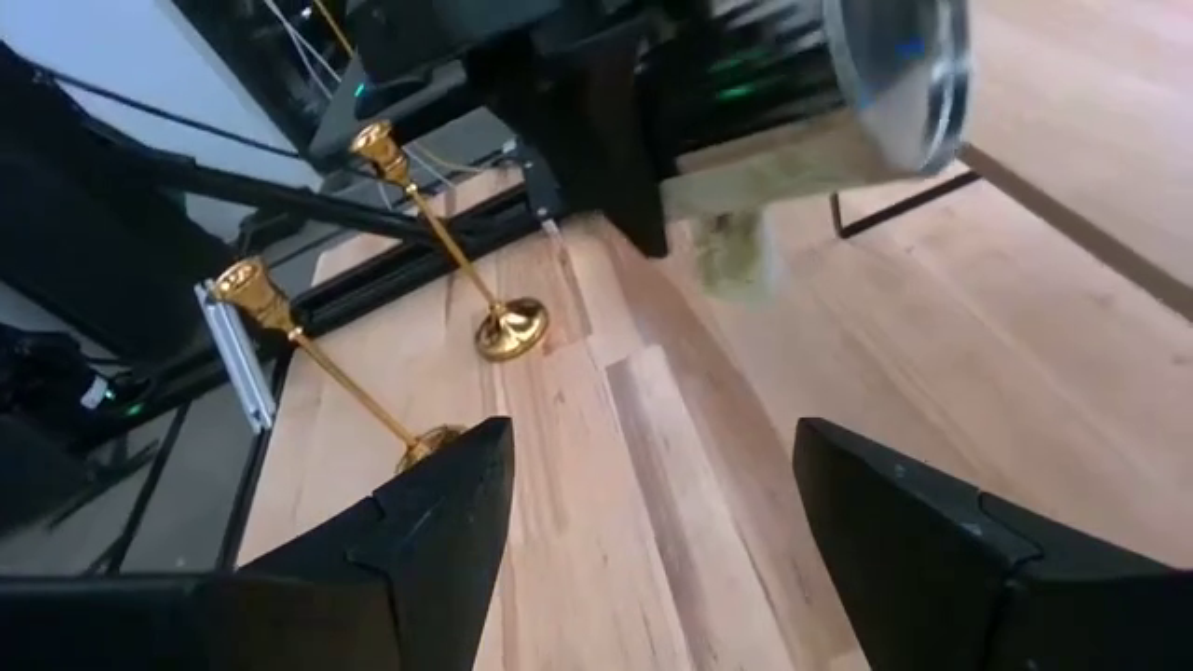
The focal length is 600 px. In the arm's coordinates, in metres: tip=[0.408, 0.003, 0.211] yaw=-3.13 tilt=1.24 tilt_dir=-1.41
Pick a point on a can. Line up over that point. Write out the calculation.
Can: pixel (901, 75)
Where the gripper would land: below the picture
Error right in the picture: about 0.069 m
Error up in the picture: about 0.077 m
Picture right, in the arm's axes = (cos(yaw), sin(yaw)) = (cos(-3.13), sin(-3.13)) = (-1.000, -0.012)
Picture up, in the arm's axes = (-sin(yaw), cos(yaw)) = (0.012, -1.000)
Move = error right * picture right + error up * picture up = 0.069 * (-1.000, -0.012) + 0.077 * (0.012, -1.000) = (-0.068, -0.078) m
New position = tip + move = (0.408, 0.003) + (-0.068, -0.078) = (0.340, -0.075) m
Distance to move = sqrt((-0.068)^2 + (-0.078)^2) = 0.103 m
Lined up before the move (within 0.02 m)? 0.103 >= 0.02, so no
